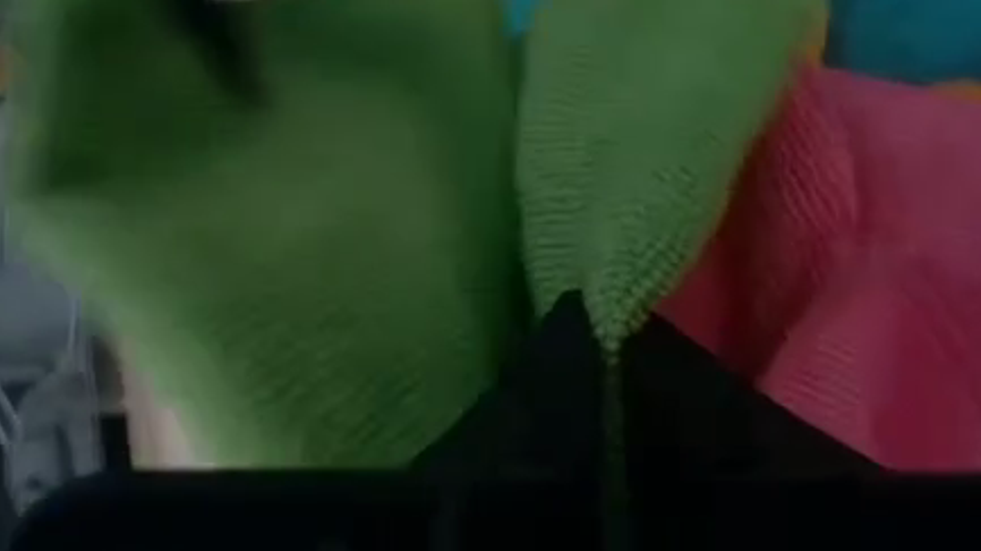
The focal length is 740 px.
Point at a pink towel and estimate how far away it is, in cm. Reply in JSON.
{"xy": [975, 277], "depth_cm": 13.6}
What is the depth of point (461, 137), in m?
0.138
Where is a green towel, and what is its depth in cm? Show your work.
Location: (279, 236)
Opposite edges: (15, 198), (724, 195)
Apparent size = √((724 - 15)² + (198 - 195)²) = 709 px
Physical size ≈ 10.8 cm
Distance = focal length · physical size / apparent size = 740 · 10.8 / 709 = 11.3 cm
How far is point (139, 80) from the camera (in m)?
0.122
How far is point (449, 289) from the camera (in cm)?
12.4
